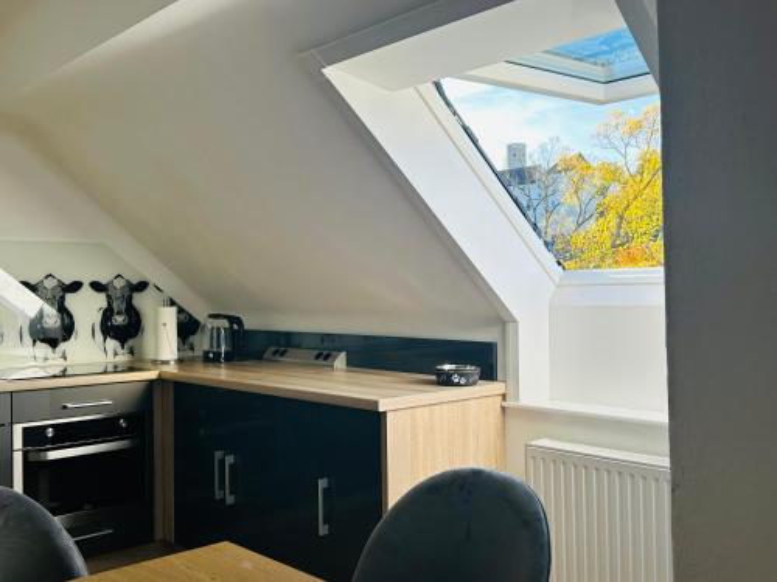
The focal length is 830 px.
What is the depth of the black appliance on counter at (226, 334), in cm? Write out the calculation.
Opposite edges: (223, 313), (223, 362)
Physical span ≈ 24.2 cm
Span in the image = 362 - 313 = 49 px
Depth = focal length × physical span / span in the image = 830 × 24.2 / 49 = 409.9 cm
